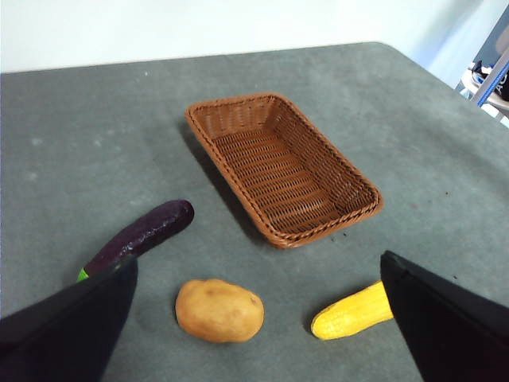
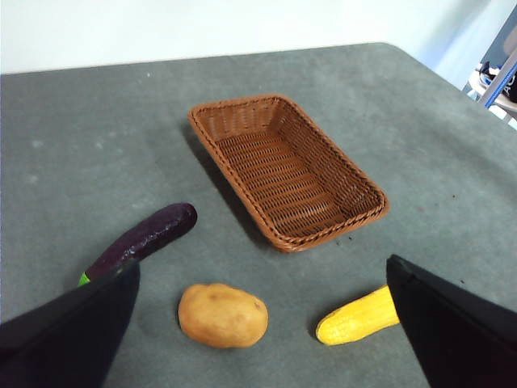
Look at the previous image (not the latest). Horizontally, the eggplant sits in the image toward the left.
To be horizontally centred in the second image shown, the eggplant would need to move right.
